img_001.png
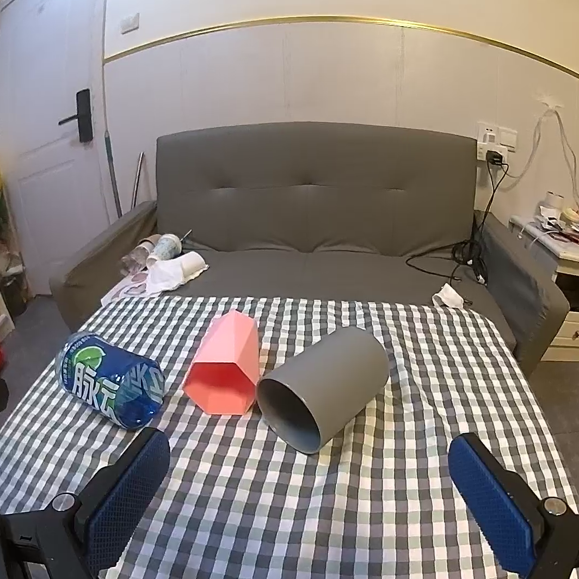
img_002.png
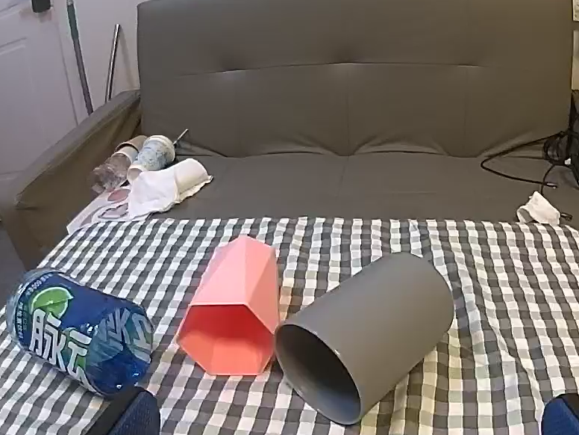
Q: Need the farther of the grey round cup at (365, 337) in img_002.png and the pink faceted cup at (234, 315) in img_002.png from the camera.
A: The pink faceted cup
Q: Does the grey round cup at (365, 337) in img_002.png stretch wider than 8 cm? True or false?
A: False
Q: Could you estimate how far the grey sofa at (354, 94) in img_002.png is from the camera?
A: Around 109.0 cm
